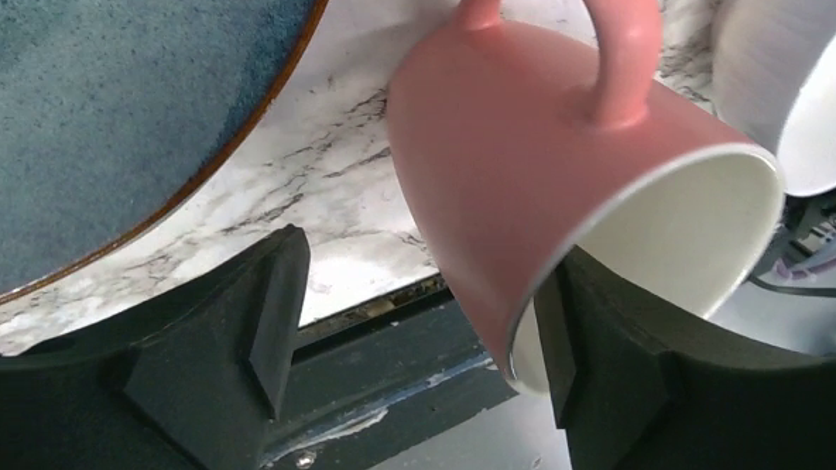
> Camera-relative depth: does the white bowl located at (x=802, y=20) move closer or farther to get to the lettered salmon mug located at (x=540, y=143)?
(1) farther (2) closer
2
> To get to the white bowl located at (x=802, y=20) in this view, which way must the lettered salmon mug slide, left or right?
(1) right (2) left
1
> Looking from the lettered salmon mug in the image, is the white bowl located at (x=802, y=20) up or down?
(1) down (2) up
2
